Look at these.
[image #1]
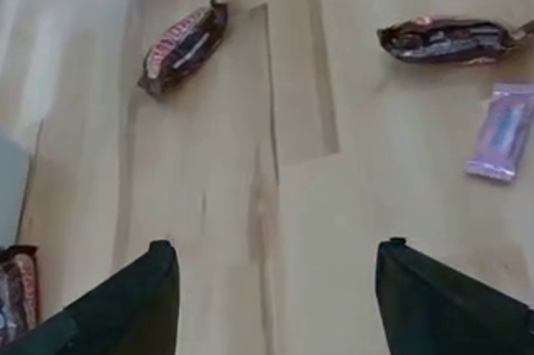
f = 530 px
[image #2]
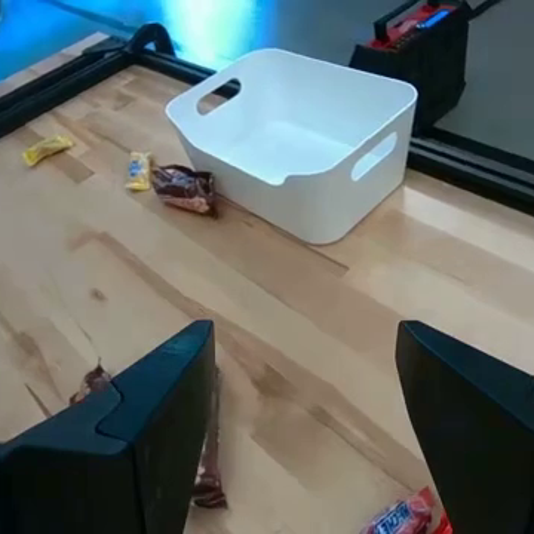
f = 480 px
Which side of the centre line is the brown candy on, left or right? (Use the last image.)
left
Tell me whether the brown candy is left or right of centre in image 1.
right
